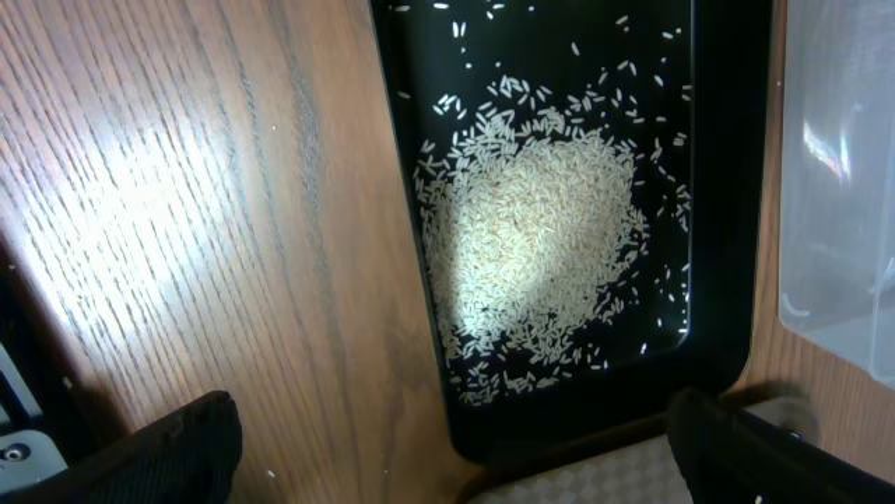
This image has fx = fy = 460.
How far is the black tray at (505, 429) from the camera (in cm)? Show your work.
Actual size ≈ 19.2 cm
Opposite edges: (414, 232), (757, 232)
Size in the image = 757 - 414 = 343 px
Distance = focal length · actual size / size in the image = 460 · 19.2 / 343 = 25.7 cm
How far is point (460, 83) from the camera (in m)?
0.227
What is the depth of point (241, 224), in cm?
22.6
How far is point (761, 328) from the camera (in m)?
0.323
